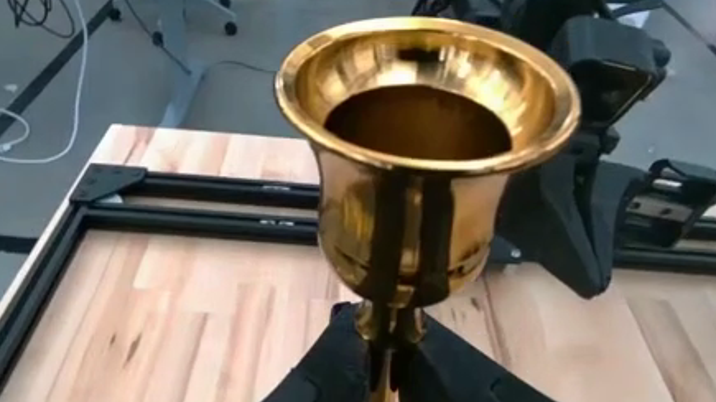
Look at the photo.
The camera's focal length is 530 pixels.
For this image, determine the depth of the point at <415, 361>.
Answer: 0.08 m
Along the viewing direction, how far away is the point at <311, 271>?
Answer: 0.50 m
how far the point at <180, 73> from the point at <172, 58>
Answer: 0.21 m
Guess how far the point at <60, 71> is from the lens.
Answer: 2.43 m
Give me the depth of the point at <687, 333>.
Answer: 0.49 m
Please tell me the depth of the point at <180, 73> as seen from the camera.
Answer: 2.30 m
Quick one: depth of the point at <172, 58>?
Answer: 2.46 m
